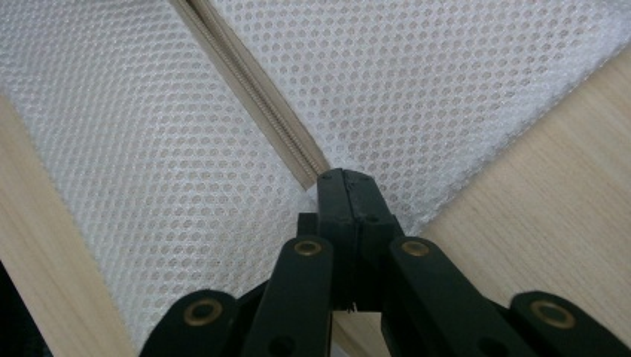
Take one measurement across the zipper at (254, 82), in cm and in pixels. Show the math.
Physical size ~ 1.3 cm
Edges: (237, 95), (266, 74)
Size in the image = sqrt((266 - 237)**2 + (95 - 74)**2) = 36 px
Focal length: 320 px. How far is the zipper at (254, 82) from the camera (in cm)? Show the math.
Depth = focal length * physical size / size in the image = 320 * 1.3 / 36 = 11.6 cm
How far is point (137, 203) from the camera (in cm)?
11.9
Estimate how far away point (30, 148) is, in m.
0.130
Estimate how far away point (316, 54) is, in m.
0.120
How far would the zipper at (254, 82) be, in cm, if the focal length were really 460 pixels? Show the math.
Depth = focal length * physical size / size in the image = 460 * 1.3 / 36 = 16.6 cm
